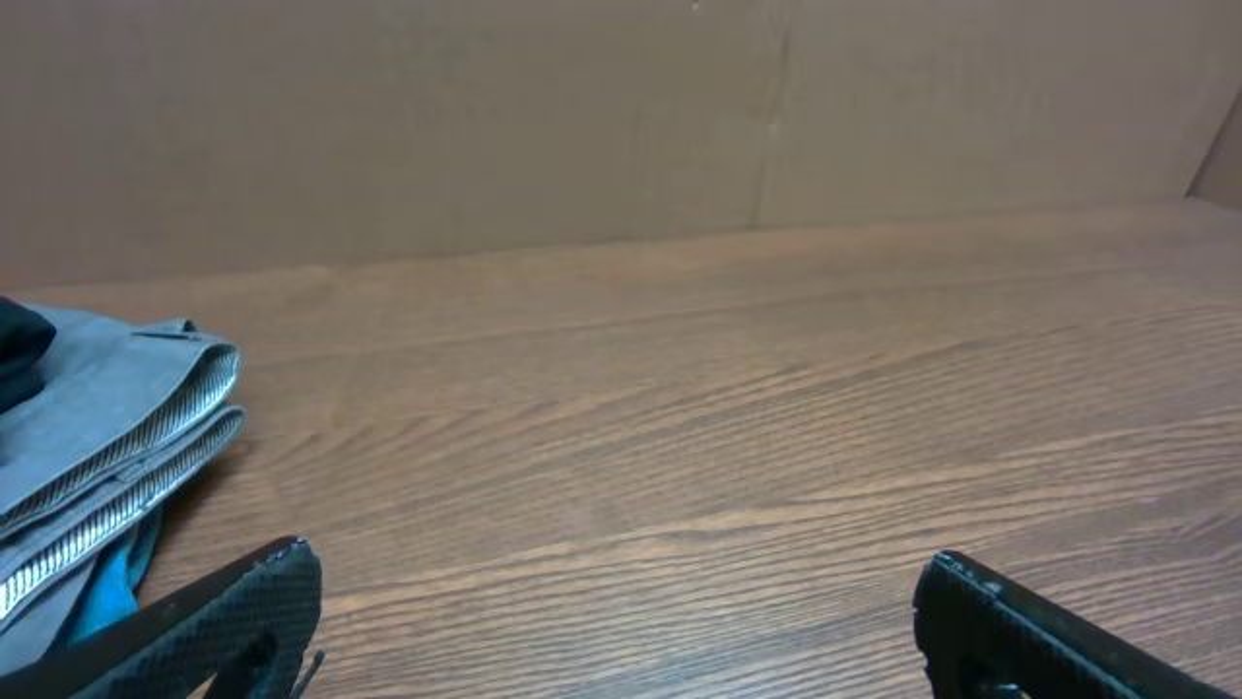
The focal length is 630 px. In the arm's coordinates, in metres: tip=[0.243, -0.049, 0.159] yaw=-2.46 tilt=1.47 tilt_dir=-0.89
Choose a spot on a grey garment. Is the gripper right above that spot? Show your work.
Grey garment: pixel (140, 379)
Spot straight below the gripper: below the picture
Gap right in the picture ≈ -0.219 m
Gap up in the picture ≈ 0.174 m
Picture right, in the arm's axes = (cos(yaw), sin(yaw)) = (cos(-2.46), sin(-2.46)) = (-0.777, -0.630)
Picture up, in the arm's axes = (-sin(yaw), cos(yaw)) = (0.630, -0.777)
Move = gap right × picture right + gap up × picture up = -0.219 × (-0.777, -0.630) + 0.174 × (0.630, -0.777) = (0.280, 0.003) m
Target = tip + move = (0.243, -0.049) + (0.280, 0.003) = (0.523, -0.046) m
Distance to move = √(0.280² + 0.003²) = 0.280 m
Lined up (within 0.02 m)? 0.280 ≥ 0.02, so no
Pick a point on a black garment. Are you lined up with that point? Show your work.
Black garment: pixel (28, 332)
Spot straight below the gripper: below the picture
Gap right in the picture ≈ -0.264 m
Gap up in the picture ≈ 0.177 m
Picture right, in the arm's axes = (cos(yaw), sin(yaw)) = (cos(-2.46), sin(-2.46)) = (-0.777, -0.630)
Picture up, in the arm's axes = (-sin(yaw), cos(yaw)) = (0.630, -0.777)
Move = gap right × picture right + gap up × picture up = -0.264 × (-0.777, -0.630) + 0.177 × (0.630, -0.777) = (0.317, 0.029) m
Target = tip + move = (0.243, -0.049) + (0.317, 0.029) = (0.560, -0.020) m
Distance to move = √(0.317² + 0.029²) = 0.318 m
Lined up (within 0.02 m)? 0.318 ≥ 0.02, so no
